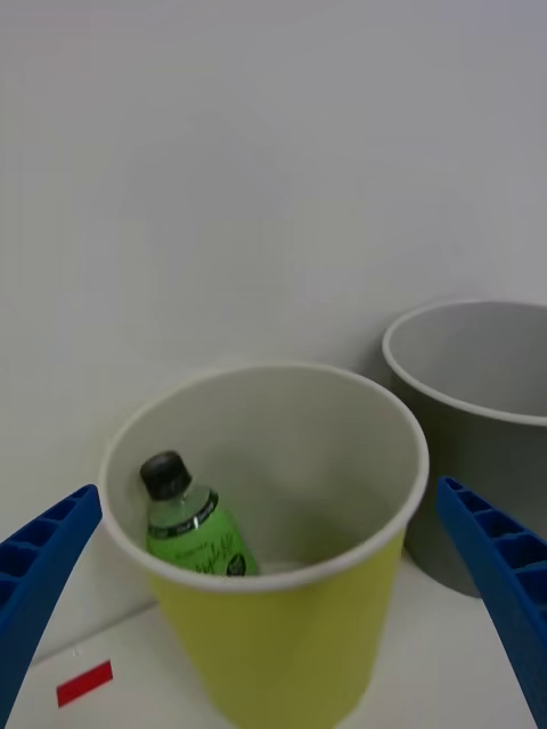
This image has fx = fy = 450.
what is distance of the point near x=479, y=387 to the camera
[cm] Digits only. 47.9
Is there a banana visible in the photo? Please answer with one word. No
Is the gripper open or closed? The gripper is open.
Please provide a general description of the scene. A yellow-green bin with a pale interior stands on a white surface, and a green bottle with a black cap rests inside it. A gray bin stands behind it to the right, against a plain white background. Two blue gripper fingers are visible at the left and right edges, and a small red strip lies on the surface at the lower left.
Is the PET bottle near x=193, y=522 or is the light green bin near x=284, y=638 the farther one from the camera? PET bottle
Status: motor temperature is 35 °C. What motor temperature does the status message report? 35 °C
What depth does the camera see the spot at x=375, y=457 at? [cm] Digits only. 34.2
